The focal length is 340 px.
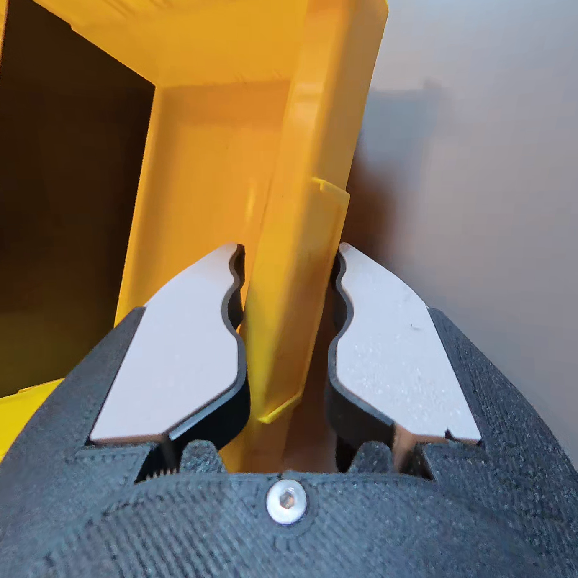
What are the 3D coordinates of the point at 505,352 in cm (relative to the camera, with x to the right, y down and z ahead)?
(7.4, 2.1, 11.7)

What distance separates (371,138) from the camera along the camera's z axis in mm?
138

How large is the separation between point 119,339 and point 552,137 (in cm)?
14.3

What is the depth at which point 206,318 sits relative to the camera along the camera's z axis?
9.0cm

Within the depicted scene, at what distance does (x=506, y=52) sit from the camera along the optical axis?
0.366ft

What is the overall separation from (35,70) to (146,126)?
5.7cm

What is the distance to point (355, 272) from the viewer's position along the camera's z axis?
0.11 metres

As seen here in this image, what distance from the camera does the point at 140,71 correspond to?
0.18 m

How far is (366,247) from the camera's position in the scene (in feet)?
0.46

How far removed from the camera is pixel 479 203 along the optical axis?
0.389 feet

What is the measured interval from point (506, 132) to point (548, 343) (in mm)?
72

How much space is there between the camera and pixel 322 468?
0.16 m

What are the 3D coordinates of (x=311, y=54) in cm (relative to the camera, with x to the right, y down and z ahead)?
(0.7, -7.0, 9.5)

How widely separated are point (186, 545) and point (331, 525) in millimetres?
20

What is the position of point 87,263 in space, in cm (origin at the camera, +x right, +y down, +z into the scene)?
(-11.8, -1.6, 19.7)

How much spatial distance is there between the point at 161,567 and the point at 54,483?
25mm

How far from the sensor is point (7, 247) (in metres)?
0.16
